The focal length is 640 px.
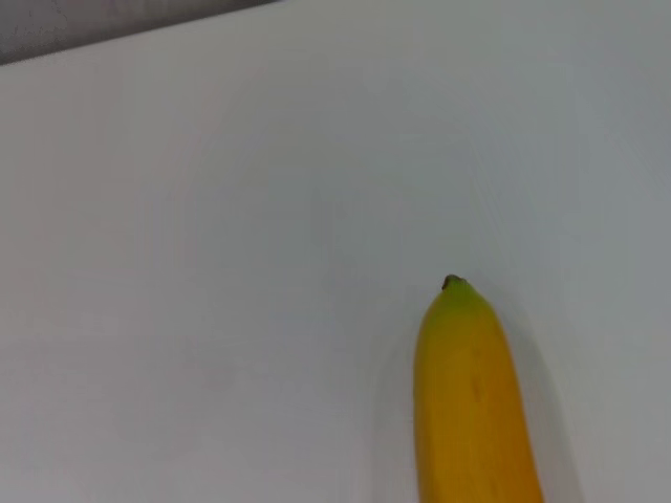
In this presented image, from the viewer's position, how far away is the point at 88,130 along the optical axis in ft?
1.351

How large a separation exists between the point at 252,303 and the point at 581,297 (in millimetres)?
144

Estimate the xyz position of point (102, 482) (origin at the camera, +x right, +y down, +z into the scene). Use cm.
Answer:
(-9.0, 9.1, 25.5)

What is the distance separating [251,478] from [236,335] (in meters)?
0.067

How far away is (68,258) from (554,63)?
0.289 meters

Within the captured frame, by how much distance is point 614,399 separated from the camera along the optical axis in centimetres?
23.7

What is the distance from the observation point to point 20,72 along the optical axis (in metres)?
0.467

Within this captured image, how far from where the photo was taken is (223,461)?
0.825 feet

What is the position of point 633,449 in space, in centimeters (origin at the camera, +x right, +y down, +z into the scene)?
(10.7, 6.8, 22.6)

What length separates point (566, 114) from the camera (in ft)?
1.112

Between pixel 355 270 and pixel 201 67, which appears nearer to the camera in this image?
pixel 355 270

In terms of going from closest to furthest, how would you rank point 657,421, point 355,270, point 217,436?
point 657,421 → point 217,436 → point 355,270

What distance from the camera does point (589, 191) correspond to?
30.3cm

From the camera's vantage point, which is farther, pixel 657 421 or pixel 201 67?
pixel 201 67

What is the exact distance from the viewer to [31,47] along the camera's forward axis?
0.469 meters

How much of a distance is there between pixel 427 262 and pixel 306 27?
8.78 inches

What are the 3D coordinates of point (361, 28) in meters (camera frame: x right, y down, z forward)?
(0.022, -0.150, 0.425)

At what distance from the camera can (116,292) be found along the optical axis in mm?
319

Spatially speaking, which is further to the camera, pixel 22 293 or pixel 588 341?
pixel 22 293

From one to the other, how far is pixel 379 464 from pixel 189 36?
344mm

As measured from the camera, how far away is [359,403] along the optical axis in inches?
10.08

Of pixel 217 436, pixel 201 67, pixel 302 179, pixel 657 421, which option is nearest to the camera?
pixel 657 421

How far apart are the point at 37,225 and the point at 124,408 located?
0.142 m
